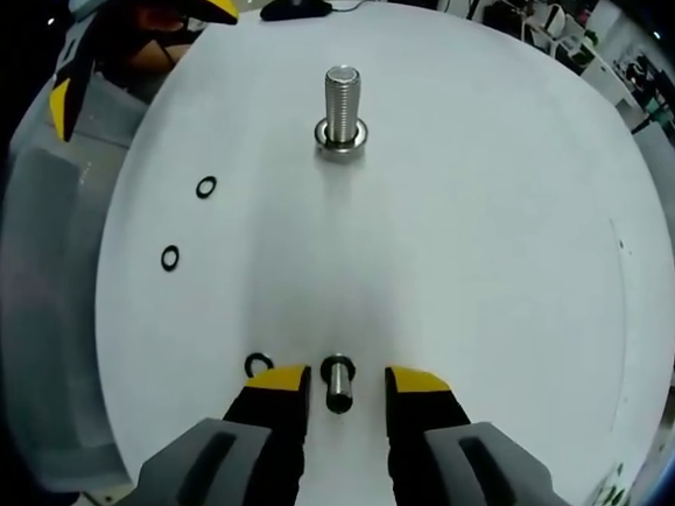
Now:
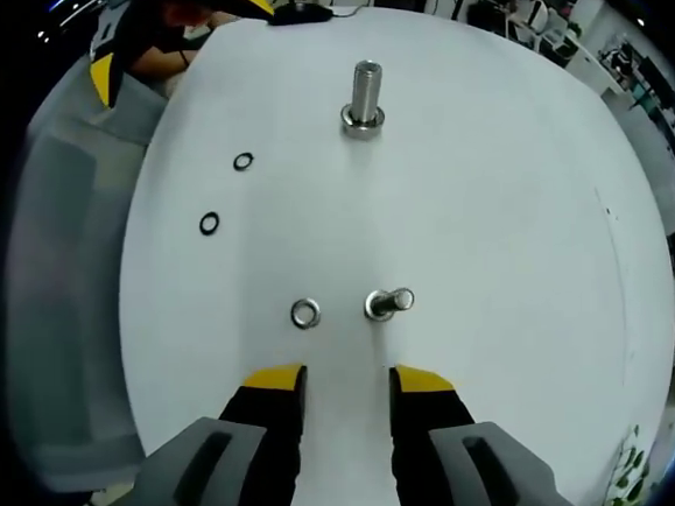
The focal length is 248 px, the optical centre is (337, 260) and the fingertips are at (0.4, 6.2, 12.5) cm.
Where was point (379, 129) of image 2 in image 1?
[362, 150]
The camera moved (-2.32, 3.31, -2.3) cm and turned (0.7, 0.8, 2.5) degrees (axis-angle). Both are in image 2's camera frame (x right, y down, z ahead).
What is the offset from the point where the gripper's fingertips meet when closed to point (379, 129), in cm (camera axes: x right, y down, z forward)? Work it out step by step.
Match in image 1: (362, 150)
Lens distortion: too large to triangulate
Depth: about 18.0 cm
Right of the camera: about 3.4 cm
Down from the camera: about -10.7 cm
Offset = (right, down, depth) - fingertips = (3.4, -10.7, 18.0) - (0.4, 6.2, 12.5) = (3.0, -16.9, 5.5) cm
Between the fingers? no
